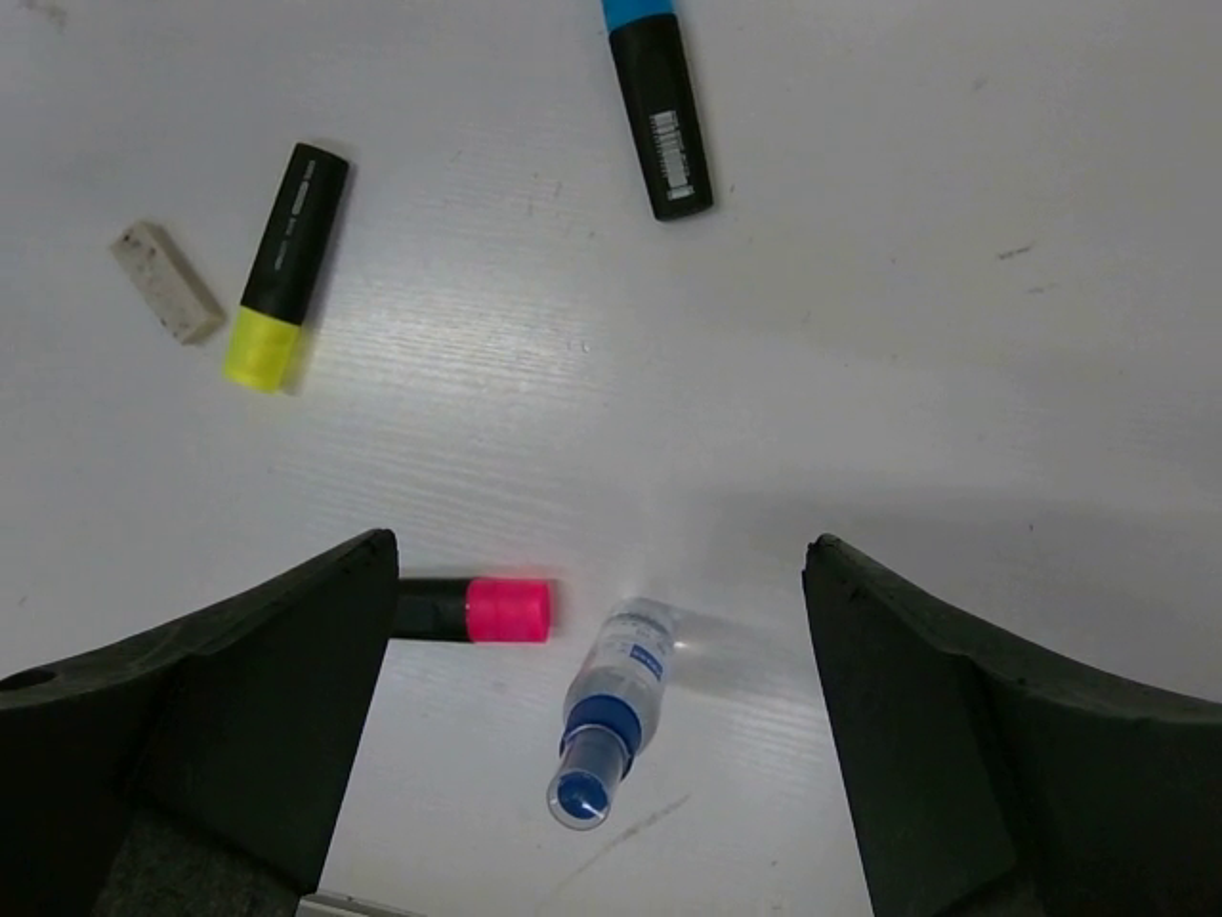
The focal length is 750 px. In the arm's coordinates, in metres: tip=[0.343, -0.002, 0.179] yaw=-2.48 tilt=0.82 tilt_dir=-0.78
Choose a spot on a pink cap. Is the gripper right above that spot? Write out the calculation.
Pink cap: at (501, 610)
Going straight down, the gripper lands at: (673, 477)
Gap right in the image ≈ -0.069 m
Gap up in the image ≈ -0.055 m
Image right, in the arm's axes = (cos(yaw), sin(yaw)) = (cos(-2.48), sin(-2.48)) = (-0.789, -0.614)
Image up, in the arm's axes = (-sin(yaw), cos(yaw)) = (0.614, -0.789)
Move = gap right × image right + gap up × image up = -0.069 × (-0.789, -0.614) + (-0.055) × (0.614, -0.789) = (0.021, 0.086) m
Target = tip + move = (0.343, -0.002) + (0.021, 0.086) = (0.364, 0.084) m
Distance to move = √(0.021² + 0.086²) = 0.089 m
Lined up (within 0.02 m)? 0.089 ≥ 0.02, so no
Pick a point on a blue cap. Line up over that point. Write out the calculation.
Blue cap: at (611, 707)
Going straight down, the gripper lands at: (673, 477)
Gap right in the image ≈ -0.010 m
Gap up in the image ≈ -0.061 m
Image right, in the arm's axes = (cos(yaw), sin(yaw)) = (cos(-2.48), sin(-2.48)) = (-0.789, -0.614)
Image up, in the arm's axes = (-sin(yaw), cos(yaw)) = (0.614, -0.789)
Move = gap right × image right + gap up × image up = -0.010 × (-0.789, -0.614) + (-0.061) × (0.614, -0.789) = (-0.030, 0.054) m
Target = tip + move = (0.343, -0.002) + (-0.030, 0.054) = (0.313, 0.052) m
Distance to move = √((-0.030)² + 0.054²) = 0.062 m
Lined up already (within 0.02 m)? 0.062 ≥ 0.02, so no
